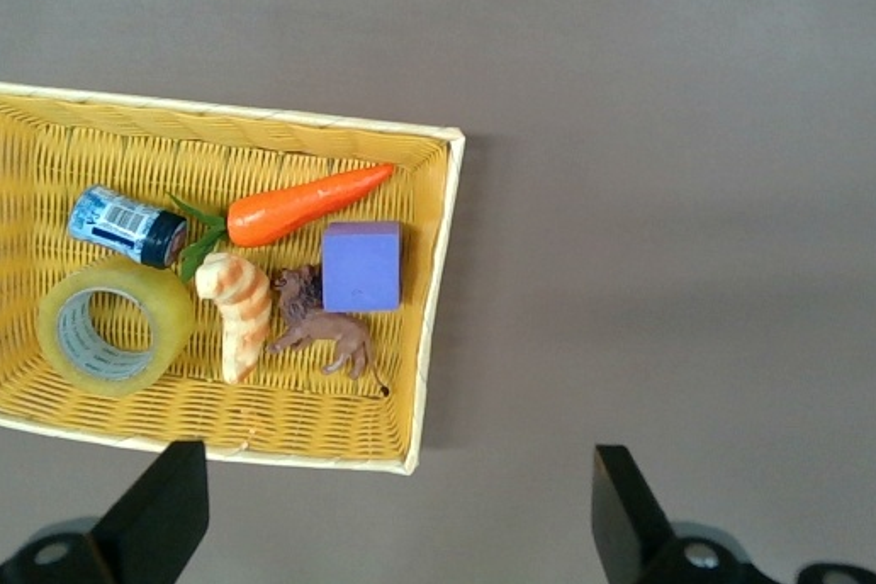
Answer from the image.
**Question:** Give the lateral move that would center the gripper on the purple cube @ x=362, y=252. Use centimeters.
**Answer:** left by 5.5

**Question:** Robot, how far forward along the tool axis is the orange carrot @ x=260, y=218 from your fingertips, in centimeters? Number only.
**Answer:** 37.4

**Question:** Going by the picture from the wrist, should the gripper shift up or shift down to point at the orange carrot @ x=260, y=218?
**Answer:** up

